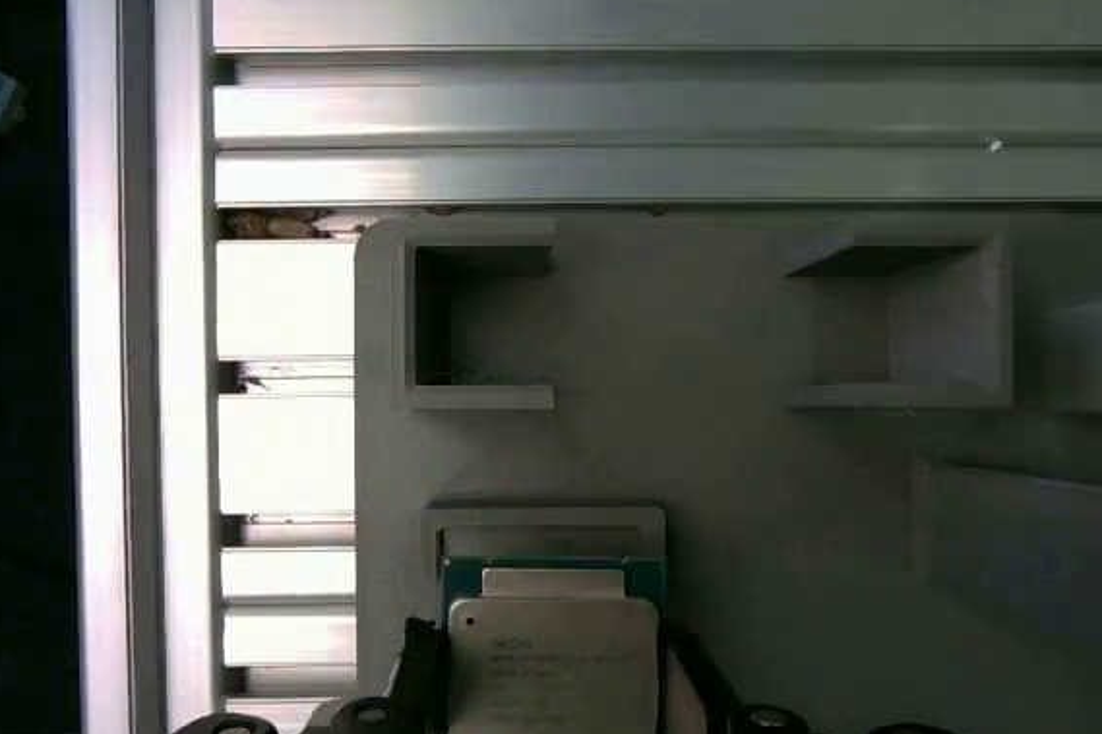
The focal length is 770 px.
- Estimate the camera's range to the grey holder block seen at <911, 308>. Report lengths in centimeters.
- 18.0 centimeters.
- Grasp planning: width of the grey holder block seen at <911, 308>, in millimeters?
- 46 millimeters.
